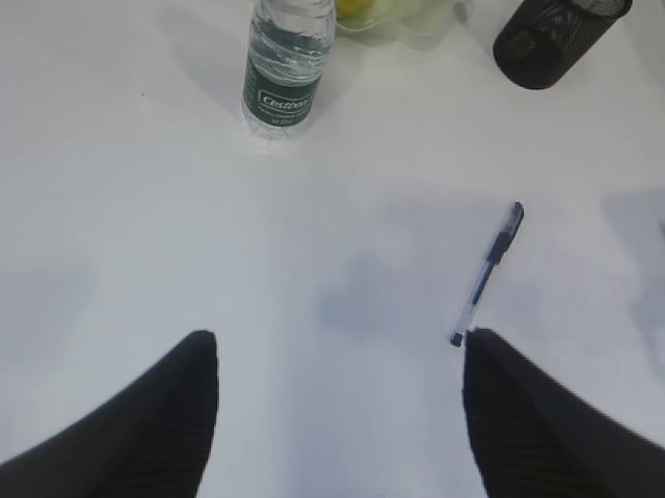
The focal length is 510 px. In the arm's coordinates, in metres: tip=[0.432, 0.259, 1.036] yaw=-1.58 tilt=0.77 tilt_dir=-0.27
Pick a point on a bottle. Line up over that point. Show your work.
Bottle: at (292, 31)
Going straight down, the gripper lands at: (244, 406)
Gap right in the picture ≈ 0.005 m
Gap up in the picture ≈ 0.227 m
Picture right, in the arm's axes = (cos(yaw), sin(yaw)) = (cos(-1.58), sin(-1.58)) = (-0.009, -1.000)
Picture up, in the arm's axes = (-sin(yaw), cos(yaw)) = (1.000, -0.009)
Move = gap right × picture right + gap up × picture up = 0.005 × (-0.009, -1.000) + 0.227 × (1.000, -0.009) = (0.227, -0.007) m
Target = tip + move = (0.432, 0.259) + (0.227, -0.007) = (0.659, 0.252) m
Distance to move = √(0.227² + (-0.007)²) = 0.227 m
Lined up already (within 0.02 m)? 0.227 ≥ 0.02, so no
